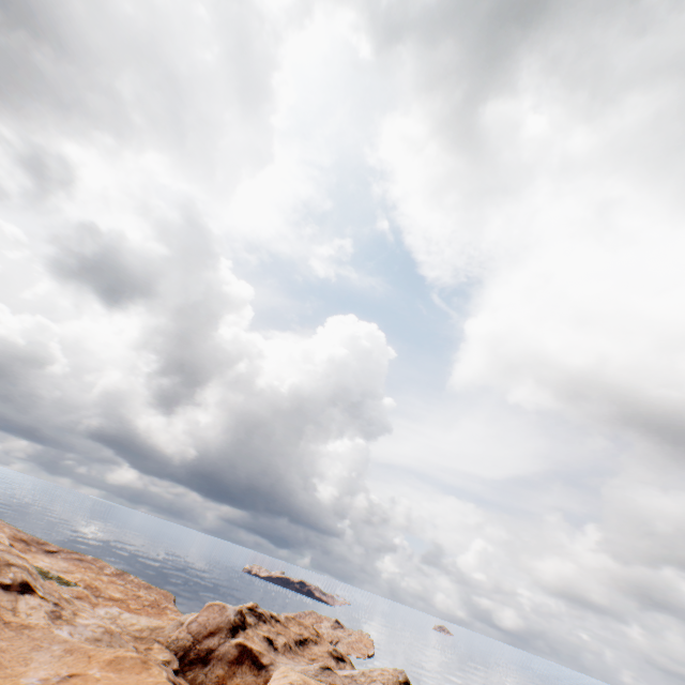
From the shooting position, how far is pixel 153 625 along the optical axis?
37.1m

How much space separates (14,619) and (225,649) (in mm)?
18031

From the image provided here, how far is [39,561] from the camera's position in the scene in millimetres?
41344

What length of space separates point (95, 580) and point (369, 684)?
35.6 m

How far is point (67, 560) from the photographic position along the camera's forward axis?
45.0m

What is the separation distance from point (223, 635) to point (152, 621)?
12.2 meters

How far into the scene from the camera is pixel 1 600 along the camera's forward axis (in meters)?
24.1

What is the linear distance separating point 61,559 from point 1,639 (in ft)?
98.4

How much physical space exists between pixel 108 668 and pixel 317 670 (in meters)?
18.8

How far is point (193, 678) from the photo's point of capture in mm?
31656

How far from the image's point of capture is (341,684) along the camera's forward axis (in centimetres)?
3053

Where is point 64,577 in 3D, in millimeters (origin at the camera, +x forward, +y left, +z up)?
(40562, 32894, -27823)

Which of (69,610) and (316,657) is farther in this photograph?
(316,657)

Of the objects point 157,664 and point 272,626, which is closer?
point 157,664

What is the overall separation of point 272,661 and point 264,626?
9772 mm

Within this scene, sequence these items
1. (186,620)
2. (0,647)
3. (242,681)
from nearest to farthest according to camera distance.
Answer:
1. (0,647)
2. (242,681)
3. (186,620)

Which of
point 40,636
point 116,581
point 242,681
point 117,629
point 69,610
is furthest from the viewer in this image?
point 116,581

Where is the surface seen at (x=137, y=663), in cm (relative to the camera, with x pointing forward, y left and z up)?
(2308, 1381, -2160)

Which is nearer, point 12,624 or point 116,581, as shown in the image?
point 12,624

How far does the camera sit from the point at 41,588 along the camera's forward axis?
28.6 meters

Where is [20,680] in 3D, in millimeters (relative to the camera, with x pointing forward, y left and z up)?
(18031, 16932, -17778)

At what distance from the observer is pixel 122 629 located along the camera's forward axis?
115 ft

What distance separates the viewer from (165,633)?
36.2 meters
